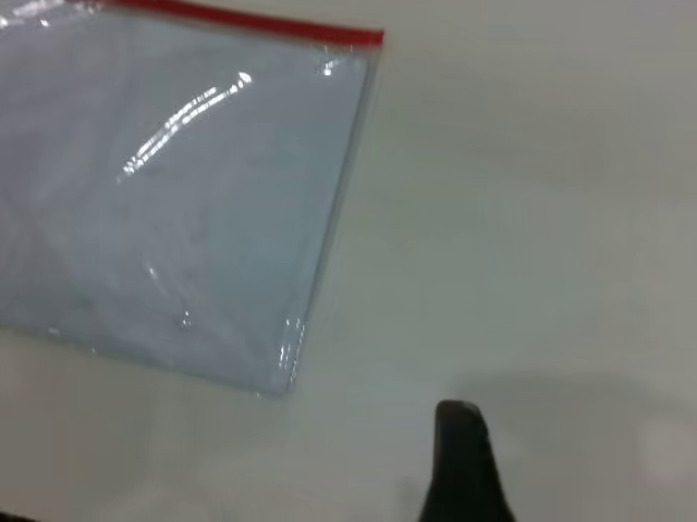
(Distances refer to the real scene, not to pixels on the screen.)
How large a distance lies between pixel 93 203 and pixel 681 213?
36.1 centimetres

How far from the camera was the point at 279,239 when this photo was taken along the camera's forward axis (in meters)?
0.41

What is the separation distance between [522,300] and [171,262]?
215 millimetres

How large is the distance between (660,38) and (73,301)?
40.1cm

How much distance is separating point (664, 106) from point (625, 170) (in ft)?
0.16

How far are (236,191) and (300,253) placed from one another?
58 millimetres

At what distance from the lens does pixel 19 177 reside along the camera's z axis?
0.44m

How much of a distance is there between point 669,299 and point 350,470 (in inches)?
8.18

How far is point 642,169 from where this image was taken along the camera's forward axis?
1.314ft

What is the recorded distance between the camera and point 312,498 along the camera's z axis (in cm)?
38.2

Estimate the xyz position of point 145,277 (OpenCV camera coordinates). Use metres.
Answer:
(-0.123, 0.007, 0.415)

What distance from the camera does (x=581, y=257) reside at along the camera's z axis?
393mm

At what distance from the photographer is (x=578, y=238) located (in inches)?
15.57

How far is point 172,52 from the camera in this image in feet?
1.46

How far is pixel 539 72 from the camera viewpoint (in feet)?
1.37

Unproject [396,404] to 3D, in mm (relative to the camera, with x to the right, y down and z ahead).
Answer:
(32, 80, 387)

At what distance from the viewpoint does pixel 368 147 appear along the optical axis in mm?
419

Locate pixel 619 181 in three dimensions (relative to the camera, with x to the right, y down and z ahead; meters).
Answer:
(0.166, -0.051, 0.400)
